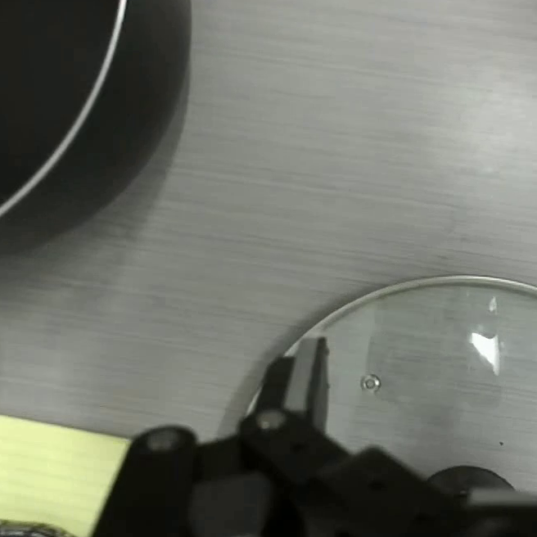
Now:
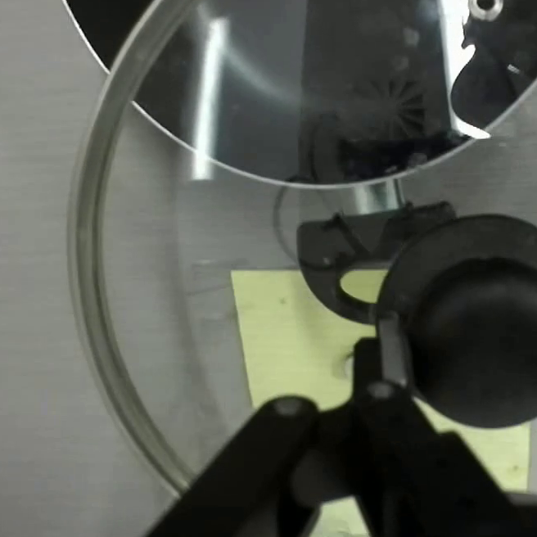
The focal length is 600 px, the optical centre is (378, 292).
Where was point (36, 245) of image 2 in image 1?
out of view
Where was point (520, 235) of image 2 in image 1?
moved
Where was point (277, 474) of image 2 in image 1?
on the gripper
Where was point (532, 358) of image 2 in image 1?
moved
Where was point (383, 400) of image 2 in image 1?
on the gripper
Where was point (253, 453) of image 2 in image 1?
on the gripper
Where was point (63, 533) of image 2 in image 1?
out of view
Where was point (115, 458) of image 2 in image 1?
out of view
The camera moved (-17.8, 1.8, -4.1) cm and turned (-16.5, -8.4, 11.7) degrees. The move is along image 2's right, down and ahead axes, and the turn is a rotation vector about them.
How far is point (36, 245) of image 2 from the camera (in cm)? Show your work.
Match in image 1: out of view, so can't triangulate
Depth by eye ≈ 44.2 cm
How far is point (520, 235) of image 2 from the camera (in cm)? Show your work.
Match in image 1: it moved, so can't triangulate
Depth by eye ≈ 16.6 cm
